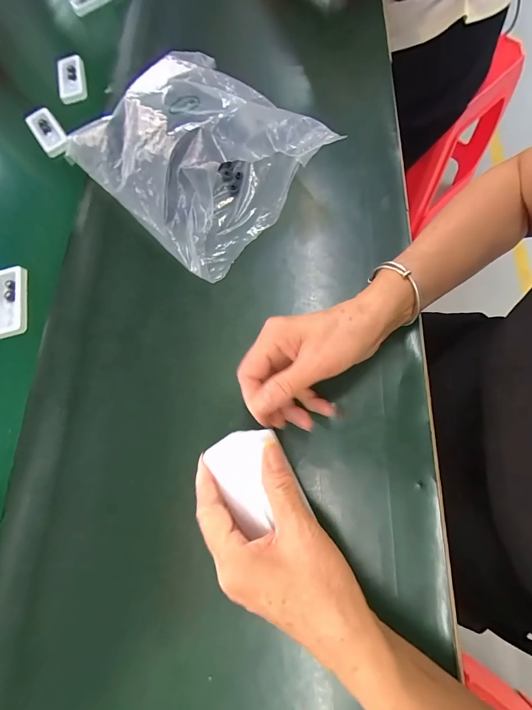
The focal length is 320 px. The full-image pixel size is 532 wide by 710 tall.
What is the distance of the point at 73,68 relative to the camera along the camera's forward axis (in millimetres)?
490

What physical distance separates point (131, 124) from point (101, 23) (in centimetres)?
44.2

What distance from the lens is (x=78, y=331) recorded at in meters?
0.340

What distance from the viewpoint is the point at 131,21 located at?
56.1 centimetres

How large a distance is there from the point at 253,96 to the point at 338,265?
0.655ft

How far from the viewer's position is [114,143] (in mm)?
346

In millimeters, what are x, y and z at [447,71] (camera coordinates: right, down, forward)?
(345, -538, 610)

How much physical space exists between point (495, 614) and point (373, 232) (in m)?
0.392

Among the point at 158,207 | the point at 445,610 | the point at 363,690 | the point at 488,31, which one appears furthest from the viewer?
the point at 488,31

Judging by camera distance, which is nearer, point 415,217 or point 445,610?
point 445,610

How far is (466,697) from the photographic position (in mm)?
199

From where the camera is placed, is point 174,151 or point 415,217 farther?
point 415,217

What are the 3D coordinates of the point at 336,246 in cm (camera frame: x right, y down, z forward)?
(7.8, -11.9, 35.2)

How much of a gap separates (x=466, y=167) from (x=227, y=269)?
123.8 centimetres

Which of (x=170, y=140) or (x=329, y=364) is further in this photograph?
(x=170, y=140)

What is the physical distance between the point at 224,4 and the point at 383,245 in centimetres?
50.4

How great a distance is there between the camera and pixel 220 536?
0.674ft

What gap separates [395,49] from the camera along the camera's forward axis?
587 mm

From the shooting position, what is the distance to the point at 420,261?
0.263m

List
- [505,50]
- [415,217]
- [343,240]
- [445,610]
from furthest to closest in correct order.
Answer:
[415,217], [505,50], [343,240], [445,610]

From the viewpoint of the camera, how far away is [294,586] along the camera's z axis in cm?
18.5

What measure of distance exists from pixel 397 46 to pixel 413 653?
85.2 centimetres

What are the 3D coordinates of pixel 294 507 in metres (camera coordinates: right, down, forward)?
(0.018, 0.098, 0.207)
